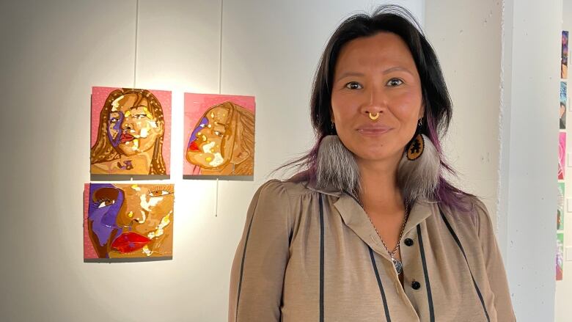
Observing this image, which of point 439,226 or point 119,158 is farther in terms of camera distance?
point 119,158

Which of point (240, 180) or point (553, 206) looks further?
point (240, 180)

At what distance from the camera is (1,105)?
239 cm

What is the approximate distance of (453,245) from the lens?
1.29 metres

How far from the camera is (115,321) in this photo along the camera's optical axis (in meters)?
2.54

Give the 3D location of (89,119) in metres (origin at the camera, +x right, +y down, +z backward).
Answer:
(-0.96, -0.20, -2.50)

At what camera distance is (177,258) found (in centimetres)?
264

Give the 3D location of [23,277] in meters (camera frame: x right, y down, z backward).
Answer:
(-1.24, 0.55, -2.42)

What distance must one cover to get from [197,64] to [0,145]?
101 cm

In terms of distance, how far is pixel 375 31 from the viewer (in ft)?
4.42

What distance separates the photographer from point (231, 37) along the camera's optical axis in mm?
2732

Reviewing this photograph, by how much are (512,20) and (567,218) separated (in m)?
2.10

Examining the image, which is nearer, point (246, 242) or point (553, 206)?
point (246, 242)

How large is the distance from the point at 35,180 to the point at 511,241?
7.19ft

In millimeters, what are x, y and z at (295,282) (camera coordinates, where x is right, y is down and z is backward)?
(20, 270, -1144)

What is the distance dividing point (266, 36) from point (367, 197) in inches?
66.6

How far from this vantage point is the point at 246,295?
1.16 meters

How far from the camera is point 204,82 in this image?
2.68 m

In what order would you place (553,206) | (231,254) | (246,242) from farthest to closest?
(231,254) → (553,206) → (246,242)

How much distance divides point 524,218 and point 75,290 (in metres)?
2.11

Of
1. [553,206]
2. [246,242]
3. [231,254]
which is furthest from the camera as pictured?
[231,254]

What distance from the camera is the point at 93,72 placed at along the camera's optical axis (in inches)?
98.7

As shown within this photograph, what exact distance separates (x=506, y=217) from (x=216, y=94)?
1.52m
